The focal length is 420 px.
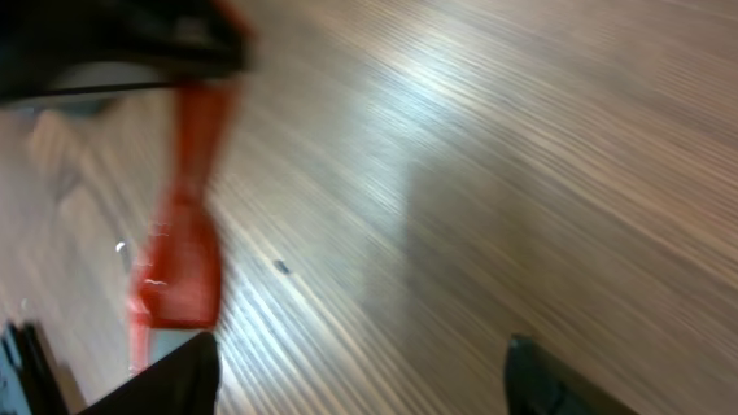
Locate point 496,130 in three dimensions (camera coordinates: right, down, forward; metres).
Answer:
(0.070, -0.043, 0.232)

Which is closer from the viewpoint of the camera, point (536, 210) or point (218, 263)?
point (218, 263)

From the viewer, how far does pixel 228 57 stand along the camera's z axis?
0.141 m

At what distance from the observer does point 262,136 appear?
0.993 ft

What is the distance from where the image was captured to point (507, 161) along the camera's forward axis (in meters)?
0.225

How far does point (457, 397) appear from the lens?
210mm

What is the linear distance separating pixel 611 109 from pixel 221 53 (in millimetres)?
184

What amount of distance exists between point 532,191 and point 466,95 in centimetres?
6.9

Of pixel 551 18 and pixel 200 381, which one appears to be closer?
pixel 200 381

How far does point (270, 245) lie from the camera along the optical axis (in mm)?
278

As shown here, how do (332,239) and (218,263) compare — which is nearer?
(218,263)

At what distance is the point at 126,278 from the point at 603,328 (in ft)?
1.079

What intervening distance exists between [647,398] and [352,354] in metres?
0.139

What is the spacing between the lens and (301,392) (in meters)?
0.245

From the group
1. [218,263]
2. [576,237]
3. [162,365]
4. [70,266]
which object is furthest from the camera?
[70,266]

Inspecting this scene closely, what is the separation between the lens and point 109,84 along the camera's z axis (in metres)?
0.109

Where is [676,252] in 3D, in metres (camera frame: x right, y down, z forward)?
(0.135, 0.020, 0.185)

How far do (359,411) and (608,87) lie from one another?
213 millimetres

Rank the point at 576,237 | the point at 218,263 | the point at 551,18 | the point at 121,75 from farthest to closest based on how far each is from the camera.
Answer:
the point at 551,18, the point at 576,237, the point at 218,263, the point at 121,75

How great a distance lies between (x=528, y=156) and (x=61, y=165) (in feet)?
1.411

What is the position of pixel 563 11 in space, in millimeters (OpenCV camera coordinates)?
(108, -109, 231)

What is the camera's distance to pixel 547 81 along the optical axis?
0.226m

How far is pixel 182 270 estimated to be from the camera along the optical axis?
12.3cm
